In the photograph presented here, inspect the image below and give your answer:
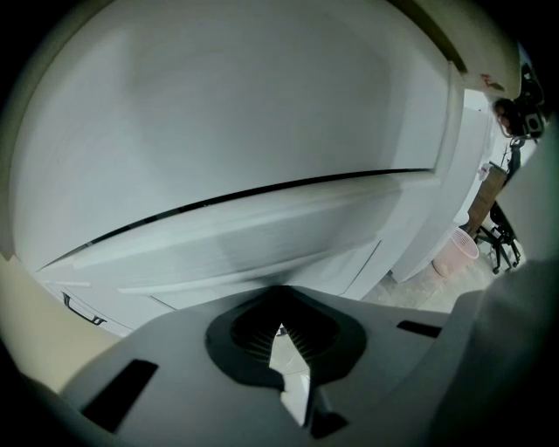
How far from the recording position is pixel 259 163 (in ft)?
0.173

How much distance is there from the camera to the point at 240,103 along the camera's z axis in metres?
0.045

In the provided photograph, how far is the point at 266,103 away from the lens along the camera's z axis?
4.8 cm

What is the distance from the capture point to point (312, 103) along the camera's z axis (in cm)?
5.0

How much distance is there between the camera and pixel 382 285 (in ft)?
2.029
